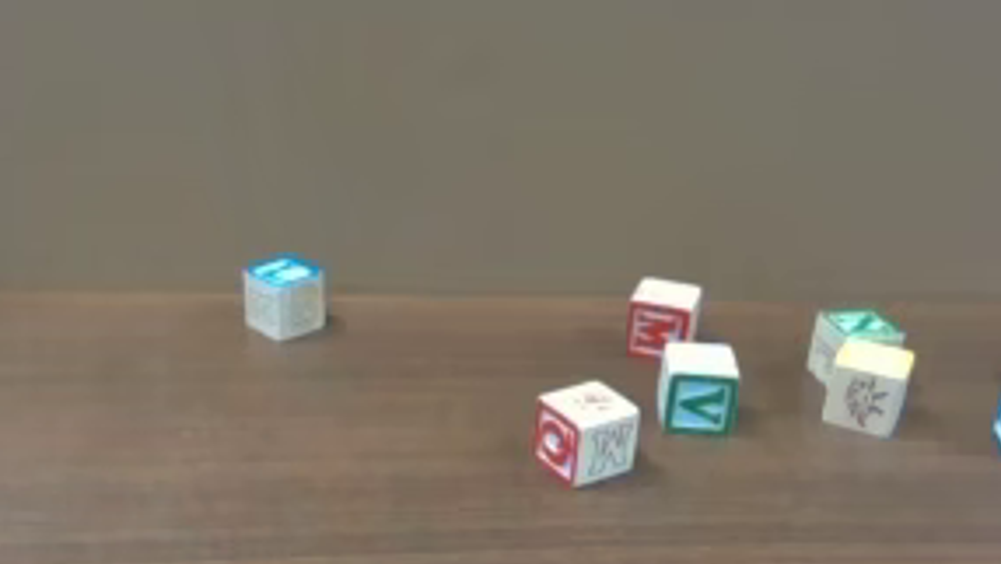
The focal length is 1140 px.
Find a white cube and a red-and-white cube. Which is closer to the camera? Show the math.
White cube: pixel (586, 415), depth: about 45.0 cm
Red-and-white cube: pixel (663, 306), depth: about 54.6 cm
Comparison: 45.0 < 54.6
Closer to the camera: white cube
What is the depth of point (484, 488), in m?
0.457
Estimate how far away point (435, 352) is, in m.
0.565
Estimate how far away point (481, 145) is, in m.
0.589
